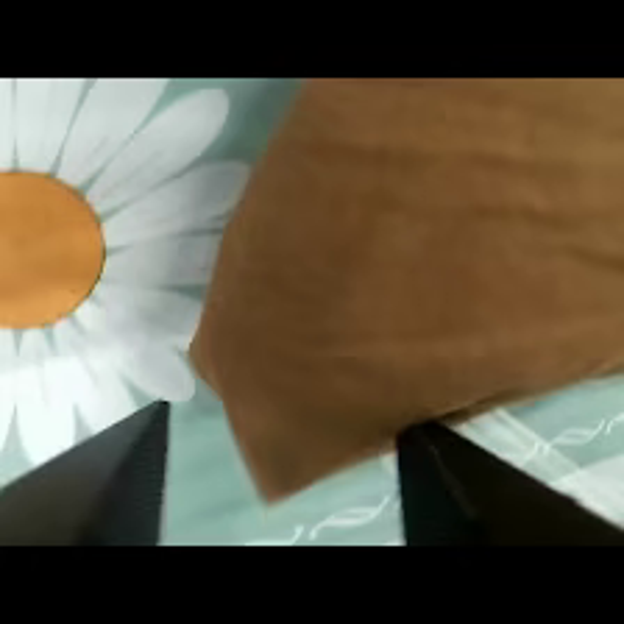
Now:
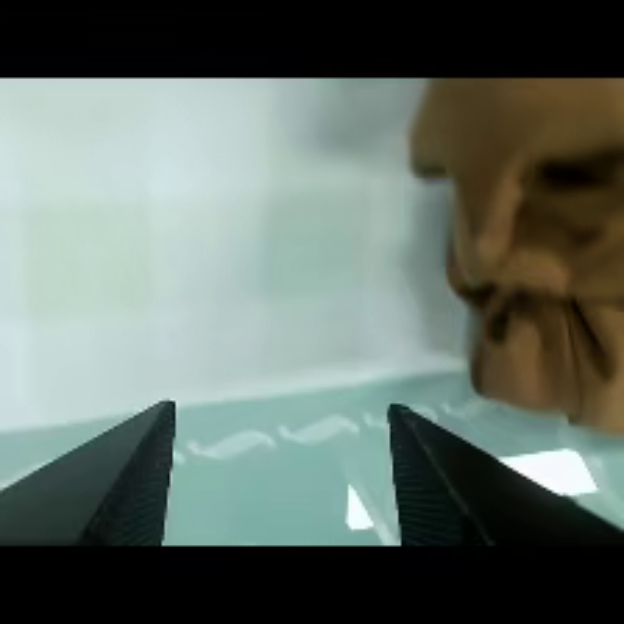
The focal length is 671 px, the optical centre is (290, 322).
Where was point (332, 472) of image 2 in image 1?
out of view
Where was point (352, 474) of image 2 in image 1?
out of view
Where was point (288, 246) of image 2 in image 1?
out of view
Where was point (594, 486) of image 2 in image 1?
out of view
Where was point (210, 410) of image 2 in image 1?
out of view
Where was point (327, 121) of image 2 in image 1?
out of view
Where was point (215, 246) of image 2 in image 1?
out of view
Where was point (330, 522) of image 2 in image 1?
out of view
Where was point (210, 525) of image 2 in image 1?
out of view
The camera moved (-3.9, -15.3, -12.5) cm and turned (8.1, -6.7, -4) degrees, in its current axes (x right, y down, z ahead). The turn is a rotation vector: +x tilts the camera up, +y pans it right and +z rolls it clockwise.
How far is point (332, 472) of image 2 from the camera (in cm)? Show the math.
Match in image 1: out of view, so can't triangulate
Depth ~ 26.9 cm
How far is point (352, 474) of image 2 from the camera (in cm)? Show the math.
Match in image 1: out of view, so can't triangulate
Depth ~ 27.2 cm
